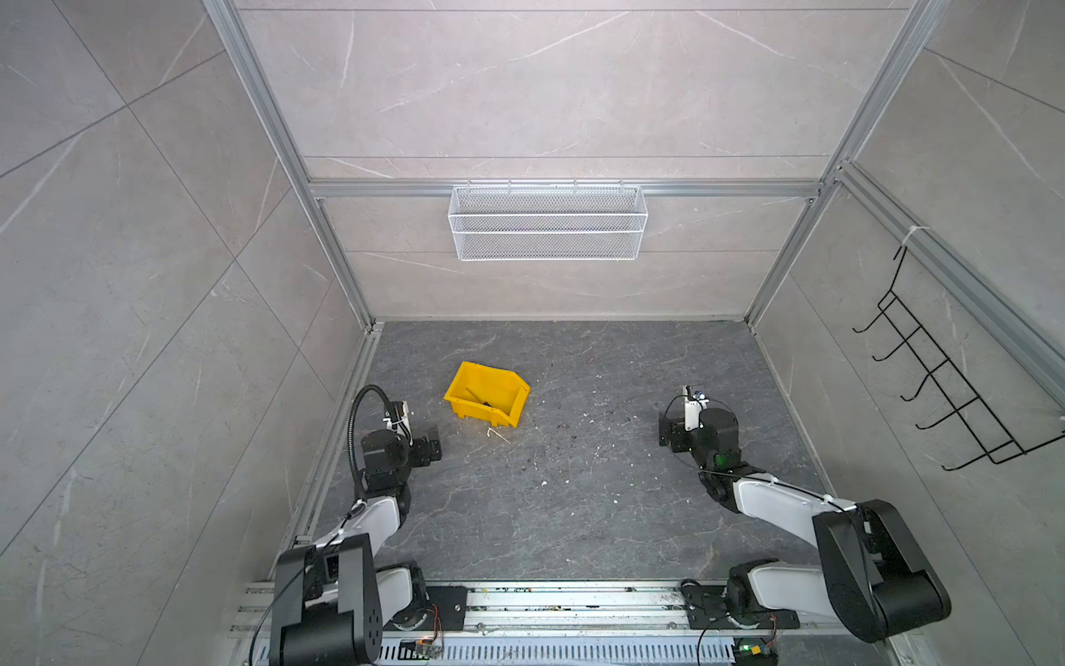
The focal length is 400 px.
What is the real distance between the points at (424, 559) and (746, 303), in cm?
112.5
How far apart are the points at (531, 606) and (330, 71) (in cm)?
108.6
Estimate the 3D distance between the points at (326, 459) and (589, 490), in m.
0.635
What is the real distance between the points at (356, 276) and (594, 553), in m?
0.951
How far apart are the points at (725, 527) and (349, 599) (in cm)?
73.5
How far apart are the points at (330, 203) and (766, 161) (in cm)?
102.5
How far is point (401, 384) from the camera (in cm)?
108.8
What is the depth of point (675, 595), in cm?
76.7
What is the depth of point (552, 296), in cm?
120.6
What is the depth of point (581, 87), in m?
0.794
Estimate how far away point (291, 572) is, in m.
0.433
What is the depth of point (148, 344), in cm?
57.6
